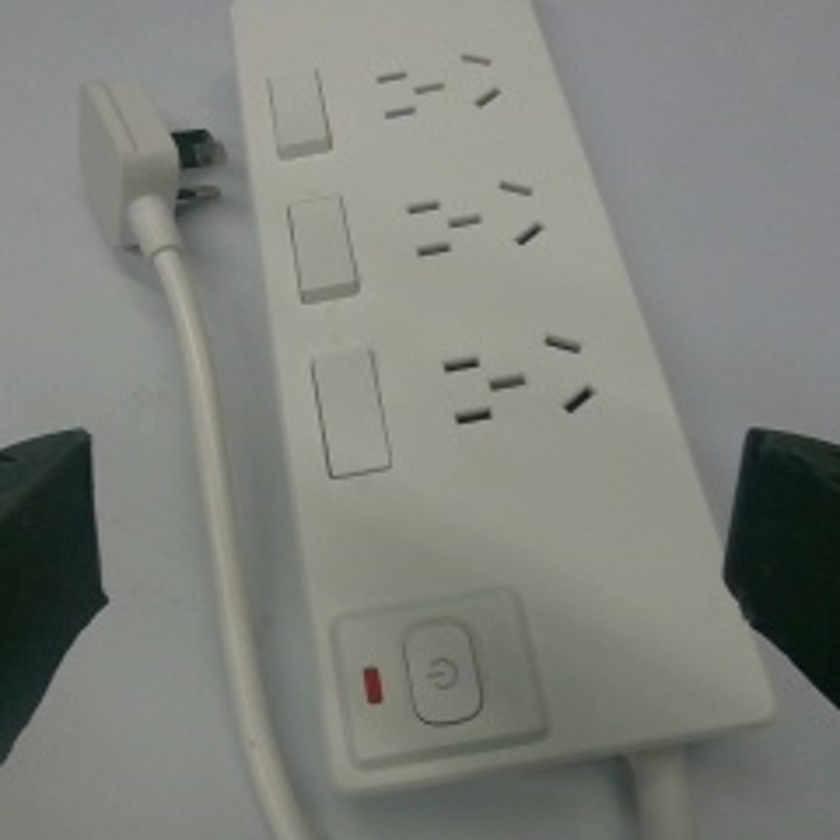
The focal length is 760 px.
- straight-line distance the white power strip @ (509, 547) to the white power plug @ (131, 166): 5.2 inches
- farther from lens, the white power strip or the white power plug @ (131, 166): the white power plug
